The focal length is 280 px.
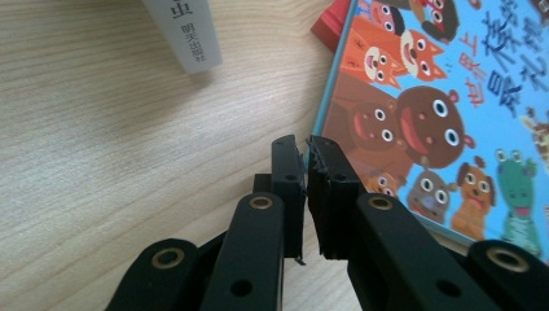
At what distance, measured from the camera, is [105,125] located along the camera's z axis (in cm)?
10.3

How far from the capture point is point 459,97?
164 mm

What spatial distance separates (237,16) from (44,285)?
0.130 m

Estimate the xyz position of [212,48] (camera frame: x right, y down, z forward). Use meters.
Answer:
(-0.022, -0.039, 0.102)

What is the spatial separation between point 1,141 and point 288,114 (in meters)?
0.105

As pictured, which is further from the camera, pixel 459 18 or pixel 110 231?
pixel 459 18

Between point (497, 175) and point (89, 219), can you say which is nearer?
point (89, 219)

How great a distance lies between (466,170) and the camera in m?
0.154

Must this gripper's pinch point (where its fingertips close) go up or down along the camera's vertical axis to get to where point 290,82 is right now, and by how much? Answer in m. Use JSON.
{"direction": "up", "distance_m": 0.038}

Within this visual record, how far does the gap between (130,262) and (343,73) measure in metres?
0.117

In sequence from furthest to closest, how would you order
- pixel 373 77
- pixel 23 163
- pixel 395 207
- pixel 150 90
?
1. pixel 373 77
2. pixel 150 90
3. pixel 23 163
4. pixel 395 207

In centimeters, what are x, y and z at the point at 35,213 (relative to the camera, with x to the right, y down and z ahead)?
(-7.7, 1.8, 8.9)

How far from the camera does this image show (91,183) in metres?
0.097

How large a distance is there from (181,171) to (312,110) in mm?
69

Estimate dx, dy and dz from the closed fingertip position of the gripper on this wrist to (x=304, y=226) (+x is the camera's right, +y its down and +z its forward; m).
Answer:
(0.003, 0.029, 0.011)

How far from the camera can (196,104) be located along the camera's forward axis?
11.8 cm

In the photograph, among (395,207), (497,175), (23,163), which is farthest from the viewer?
(497,175)

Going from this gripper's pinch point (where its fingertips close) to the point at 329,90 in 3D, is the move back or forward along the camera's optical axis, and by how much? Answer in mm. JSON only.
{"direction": "forward", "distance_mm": 26}

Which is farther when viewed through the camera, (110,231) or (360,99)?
(360,99)

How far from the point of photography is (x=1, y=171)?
8.9cm

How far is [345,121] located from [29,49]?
0.124m

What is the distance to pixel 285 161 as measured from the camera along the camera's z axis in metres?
0.087

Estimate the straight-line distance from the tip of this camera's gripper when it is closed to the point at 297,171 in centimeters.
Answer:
3.1

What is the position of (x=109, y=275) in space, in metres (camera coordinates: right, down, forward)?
(-0.055, 0.040, 0.093)

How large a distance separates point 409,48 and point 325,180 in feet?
0.395

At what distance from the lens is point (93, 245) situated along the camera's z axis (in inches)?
3.67

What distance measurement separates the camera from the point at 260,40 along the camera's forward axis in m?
0.138
